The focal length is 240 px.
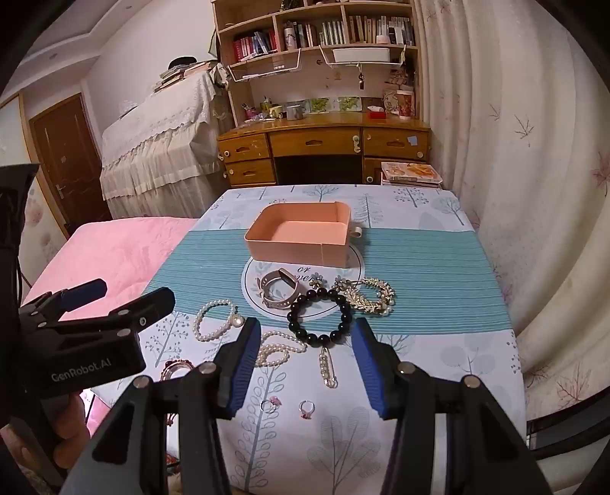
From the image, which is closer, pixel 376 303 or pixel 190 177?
pixel 376 303

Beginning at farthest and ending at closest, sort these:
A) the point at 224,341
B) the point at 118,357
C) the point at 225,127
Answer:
1. the point at 225,127
2. the point at 224,341
3. the point at 118,357

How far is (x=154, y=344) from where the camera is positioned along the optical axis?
12.02 inches

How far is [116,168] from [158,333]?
2.058 metres

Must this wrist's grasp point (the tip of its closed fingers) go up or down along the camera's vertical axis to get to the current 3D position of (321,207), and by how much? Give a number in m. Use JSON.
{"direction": "up", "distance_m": 0.146}

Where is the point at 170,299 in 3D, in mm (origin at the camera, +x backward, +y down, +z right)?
(-138, 25, -92)

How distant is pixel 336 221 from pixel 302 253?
0.132 meters

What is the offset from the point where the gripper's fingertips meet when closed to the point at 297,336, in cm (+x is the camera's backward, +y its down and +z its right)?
(-16.0, 5.9, -1.2)

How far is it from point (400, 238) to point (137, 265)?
2.759ft

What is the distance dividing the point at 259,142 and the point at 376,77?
0.910 m

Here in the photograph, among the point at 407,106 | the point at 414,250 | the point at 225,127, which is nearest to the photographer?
the point at 414,250

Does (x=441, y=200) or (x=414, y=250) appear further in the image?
(x=441, y=200)

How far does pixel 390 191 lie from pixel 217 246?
17.13 inches

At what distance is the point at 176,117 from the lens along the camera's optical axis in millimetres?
1155

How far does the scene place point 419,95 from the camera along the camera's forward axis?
38.87 inches

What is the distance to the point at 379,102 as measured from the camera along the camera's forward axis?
125.0cm

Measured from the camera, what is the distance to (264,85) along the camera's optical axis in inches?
52.31

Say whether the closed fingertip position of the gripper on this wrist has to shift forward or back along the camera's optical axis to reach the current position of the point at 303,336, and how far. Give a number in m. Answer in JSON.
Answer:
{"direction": "forward", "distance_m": 0.157}

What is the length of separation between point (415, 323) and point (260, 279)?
0.251 metres

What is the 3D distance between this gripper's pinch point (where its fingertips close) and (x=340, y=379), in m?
0.159

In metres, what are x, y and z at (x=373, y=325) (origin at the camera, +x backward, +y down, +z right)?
(-0.292, 0.084, 0.090)

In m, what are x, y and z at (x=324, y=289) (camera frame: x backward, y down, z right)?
(-0.336, 0.039, 0.027)

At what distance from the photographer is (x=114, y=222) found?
103.2 centimetres

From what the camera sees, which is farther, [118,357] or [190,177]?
[190,177]

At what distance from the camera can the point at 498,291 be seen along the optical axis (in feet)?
0.926

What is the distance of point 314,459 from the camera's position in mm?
179

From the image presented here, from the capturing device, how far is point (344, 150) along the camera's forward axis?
109.0 cm
